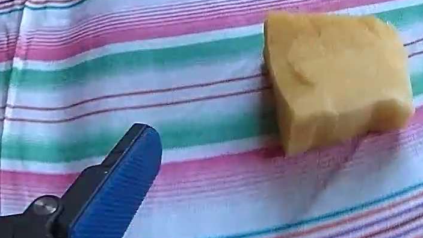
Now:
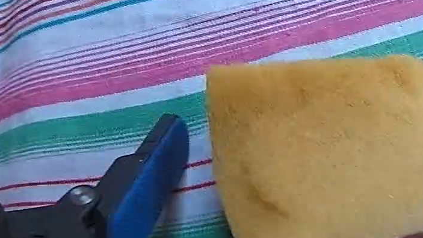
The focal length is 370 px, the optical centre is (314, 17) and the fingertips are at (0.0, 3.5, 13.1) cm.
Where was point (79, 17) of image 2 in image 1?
out of view
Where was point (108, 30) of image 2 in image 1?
out of view
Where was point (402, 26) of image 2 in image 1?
[369, 8]
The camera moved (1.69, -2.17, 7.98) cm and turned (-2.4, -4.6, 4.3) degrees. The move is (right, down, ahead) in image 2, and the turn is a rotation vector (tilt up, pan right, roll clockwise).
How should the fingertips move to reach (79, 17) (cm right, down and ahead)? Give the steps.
In image 1: out of view, so can't triangulate
Depth by eye ≈ 14.2 cm
Right of the camera ≈ -10.5 cm
Down from the camera ≈ 0.0 cm
From the fingertips = (right, down, depth) - fingertips = (-10.5, 0.0, 14.2) - (0.0, 3.5, 13.1) = (-10.5, -3.5, 1.1) cm
Between the fingers? no
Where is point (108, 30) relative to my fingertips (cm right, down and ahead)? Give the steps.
In image 1: out of view, so can't triangulate
Depth by eye ≈ 13.8 cm
Right of the camera ≈ -8.7 cm
Down from the camera ≈ 0.6 cm
From the fingertips = (right, down, depth) - fingertips = (-8.7, 0.6, 13.8) - (0.0, 3.5, 13.1) = (-8.7, -2.9, 0.7) cm
Between the fingers? no
